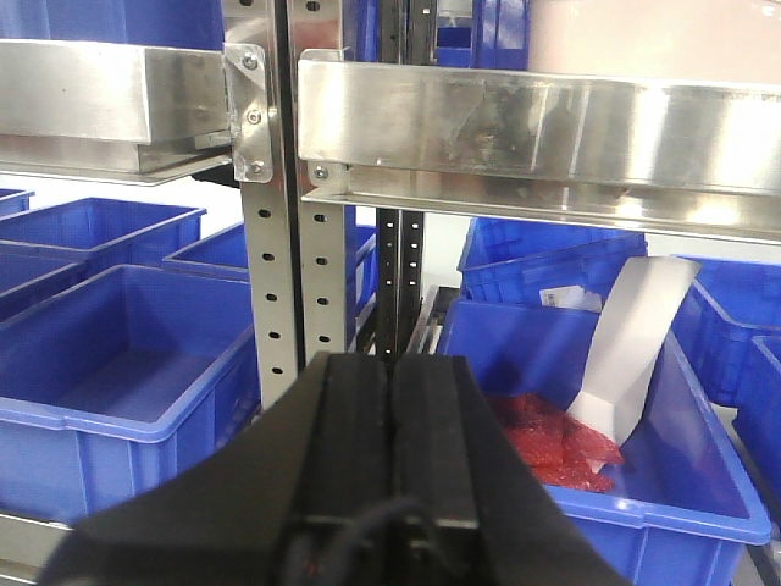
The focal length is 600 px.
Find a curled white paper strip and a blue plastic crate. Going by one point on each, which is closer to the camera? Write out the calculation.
Curled white paper strip: at (635, 331), depth ≈ 88.8 cm
Blue plastic crate: at (659, 515), depth ≈ 58.8 cm
Compare the depths: 58.8 < 88.8
Closer to the camera: blue plastic crate
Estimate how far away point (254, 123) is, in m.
0.52
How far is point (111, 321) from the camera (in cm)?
112.0
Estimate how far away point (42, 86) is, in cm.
44.5
